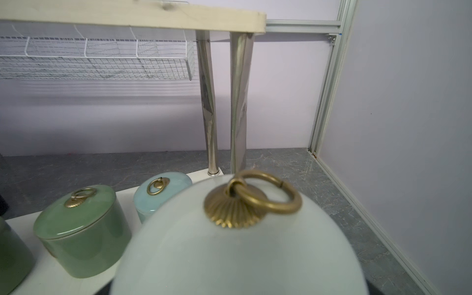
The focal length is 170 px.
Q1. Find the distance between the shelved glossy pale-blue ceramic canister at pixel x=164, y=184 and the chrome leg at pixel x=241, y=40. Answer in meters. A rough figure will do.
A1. 0.20

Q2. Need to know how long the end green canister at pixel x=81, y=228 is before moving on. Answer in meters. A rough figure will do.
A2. 0.11

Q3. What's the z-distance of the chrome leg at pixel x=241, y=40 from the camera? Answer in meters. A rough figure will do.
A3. 0.15

